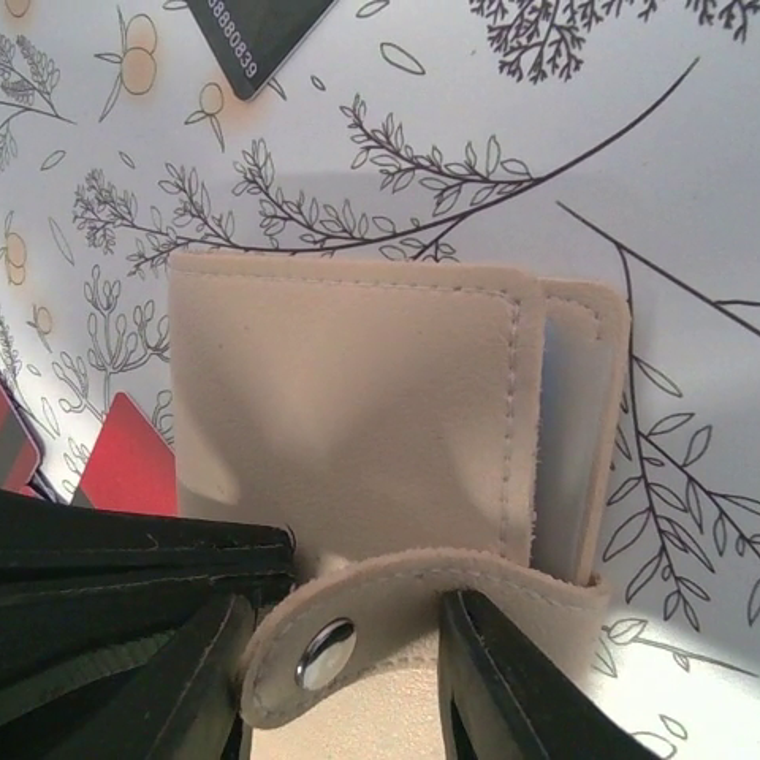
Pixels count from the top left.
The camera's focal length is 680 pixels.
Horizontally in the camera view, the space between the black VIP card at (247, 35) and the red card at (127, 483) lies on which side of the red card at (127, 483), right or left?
right
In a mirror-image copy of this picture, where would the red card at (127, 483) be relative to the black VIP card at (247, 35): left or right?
right
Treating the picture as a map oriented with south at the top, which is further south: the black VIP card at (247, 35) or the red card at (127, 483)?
the black VIP card
